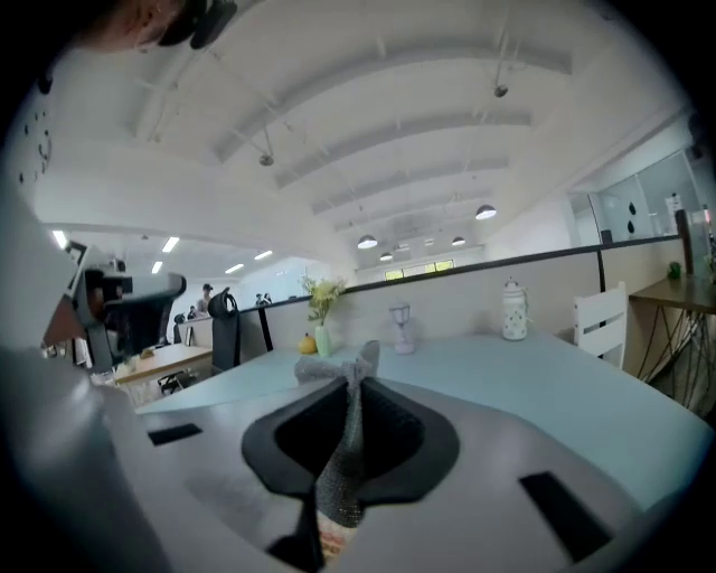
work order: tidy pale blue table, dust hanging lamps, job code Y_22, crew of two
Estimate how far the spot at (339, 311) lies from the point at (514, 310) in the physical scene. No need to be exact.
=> 0.7 meters.
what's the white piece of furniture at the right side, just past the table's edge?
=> it's a white chair with a slatted back.
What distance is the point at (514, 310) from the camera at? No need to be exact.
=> 0.4 meters.
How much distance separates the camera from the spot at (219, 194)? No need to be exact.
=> 2.1 meters.
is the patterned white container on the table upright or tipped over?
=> standing upright
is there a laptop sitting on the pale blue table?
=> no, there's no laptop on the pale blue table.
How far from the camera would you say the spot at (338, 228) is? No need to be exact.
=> 5.3 meters.
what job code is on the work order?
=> the job code is Y_22.
